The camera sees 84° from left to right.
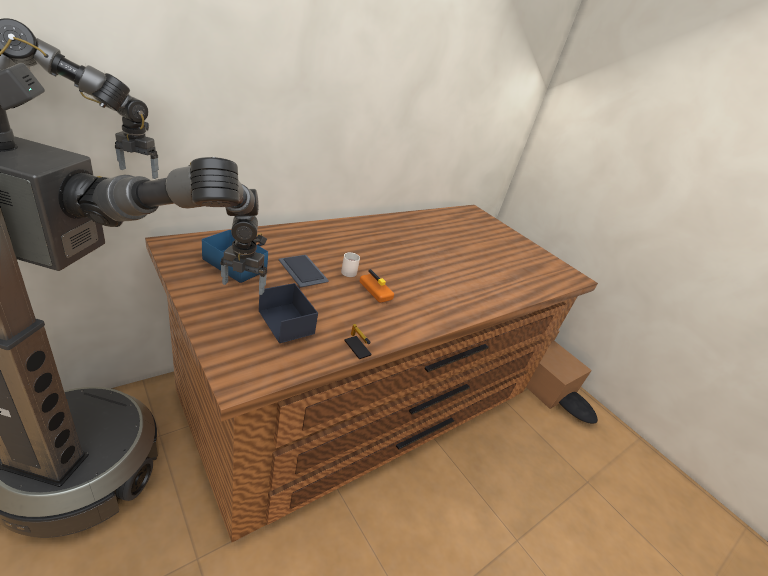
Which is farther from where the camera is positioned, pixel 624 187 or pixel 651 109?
pixel 624 187

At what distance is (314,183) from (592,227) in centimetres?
171.4

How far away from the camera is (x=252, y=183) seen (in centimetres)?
192.2

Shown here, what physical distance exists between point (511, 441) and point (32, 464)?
83.85 inches

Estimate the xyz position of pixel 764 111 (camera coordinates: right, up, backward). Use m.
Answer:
(1.700, 0.789, -1.897)

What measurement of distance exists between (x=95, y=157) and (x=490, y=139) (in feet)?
6.88

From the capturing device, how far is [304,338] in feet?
4.68

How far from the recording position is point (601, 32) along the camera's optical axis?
2376 millimetres

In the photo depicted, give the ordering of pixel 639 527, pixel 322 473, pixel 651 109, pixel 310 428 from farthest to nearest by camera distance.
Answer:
pixel 651 109 > pixel 639 527 > pixel 322 473 > pixel 310 428

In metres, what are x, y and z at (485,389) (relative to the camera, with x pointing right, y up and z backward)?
(0.549, -0.549, -2.294)

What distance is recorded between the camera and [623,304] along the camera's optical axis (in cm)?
254.9

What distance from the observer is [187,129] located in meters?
1.64

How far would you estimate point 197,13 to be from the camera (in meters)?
1.46

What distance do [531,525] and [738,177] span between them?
1.91 metres

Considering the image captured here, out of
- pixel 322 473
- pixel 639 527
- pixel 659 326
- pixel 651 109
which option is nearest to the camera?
pixel 322 473

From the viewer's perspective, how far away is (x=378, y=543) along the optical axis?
1776 mm

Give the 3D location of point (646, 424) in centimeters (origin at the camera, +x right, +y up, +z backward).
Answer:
(158.8, -82.6, -256.8)

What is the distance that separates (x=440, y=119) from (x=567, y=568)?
2259mm

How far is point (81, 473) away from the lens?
1.51m

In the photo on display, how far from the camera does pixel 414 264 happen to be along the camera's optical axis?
6.539 ft

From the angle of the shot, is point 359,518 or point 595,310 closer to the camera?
point 359,518

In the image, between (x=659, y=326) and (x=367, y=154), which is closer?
(x=367, y=154)

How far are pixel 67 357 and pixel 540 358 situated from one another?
243.1 cm
